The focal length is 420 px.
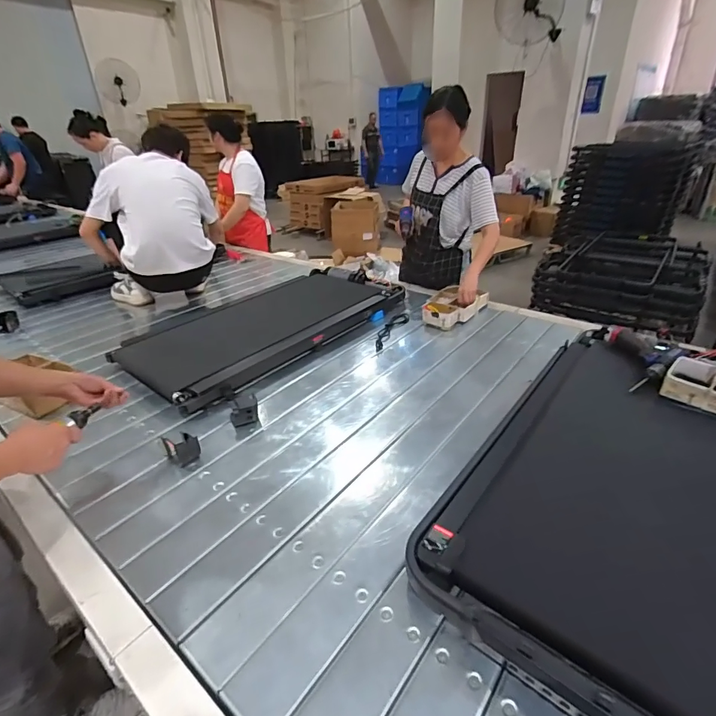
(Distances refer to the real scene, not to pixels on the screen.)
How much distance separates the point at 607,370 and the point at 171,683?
3.707ft

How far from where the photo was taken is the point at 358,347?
1516 millimetres

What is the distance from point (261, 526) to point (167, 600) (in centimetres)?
19.5

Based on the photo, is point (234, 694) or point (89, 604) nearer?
point (234, 694)

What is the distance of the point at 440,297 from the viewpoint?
1.77 metres

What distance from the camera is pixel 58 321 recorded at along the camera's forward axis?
1.96m

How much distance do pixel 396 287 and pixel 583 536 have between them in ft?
4.30

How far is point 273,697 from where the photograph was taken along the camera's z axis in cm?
58.4

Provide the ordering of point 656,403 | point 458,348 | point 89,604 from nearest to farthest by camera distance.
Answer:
1. point 89,604
2. point 656,403
3. point 458,348

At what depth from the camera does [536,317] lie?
171.6 cm

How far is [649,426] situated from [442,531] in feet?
1.84

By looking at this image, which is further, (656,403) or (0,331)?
(0,331)

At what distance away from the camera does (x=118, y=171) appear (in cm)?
178.8

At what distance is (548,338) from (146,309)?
6.056ft

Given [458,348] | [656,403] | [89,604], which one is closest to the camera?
[89,604]

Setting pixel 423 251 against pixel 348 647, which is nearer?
pixel 348 647

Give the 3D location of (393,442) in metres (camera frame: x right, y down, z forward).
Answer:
(0.093, 0.218, 1.081)

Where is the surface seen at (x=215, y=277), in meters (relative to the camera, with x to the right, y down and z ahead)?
(-0.803, -0.457, 2.372)

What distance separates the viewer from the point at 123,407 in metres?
1.22

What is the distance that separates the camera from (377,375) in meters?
1.39

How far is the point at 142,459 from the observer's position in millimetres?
1063

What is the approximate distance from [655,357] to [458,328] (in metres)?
0.65

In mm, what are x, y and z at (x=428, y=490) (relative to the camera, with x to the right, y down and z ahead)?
(154, 288, 907)
